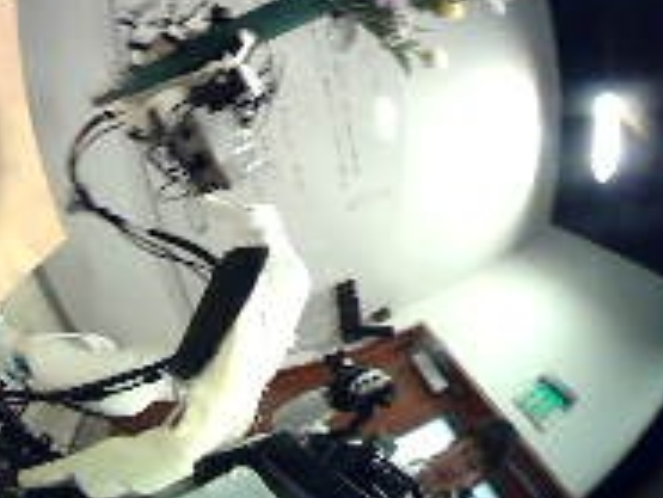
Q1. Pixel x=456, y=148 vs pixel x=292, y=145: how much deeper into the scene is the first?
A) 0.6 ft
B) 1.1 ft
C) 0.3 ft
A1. B)

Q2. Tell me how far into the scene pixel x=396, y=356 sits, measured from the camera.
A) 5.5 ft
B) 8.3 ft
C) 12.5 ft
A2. A)

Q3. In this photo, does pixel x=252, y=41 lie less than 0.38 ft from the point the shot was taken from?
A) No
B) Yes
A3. A)

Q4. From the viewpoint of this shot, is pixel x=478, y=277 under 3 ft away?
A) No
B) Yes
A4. A)

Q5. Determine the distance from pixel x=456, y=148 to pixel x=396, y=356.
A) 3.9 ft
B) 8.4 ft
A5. A)

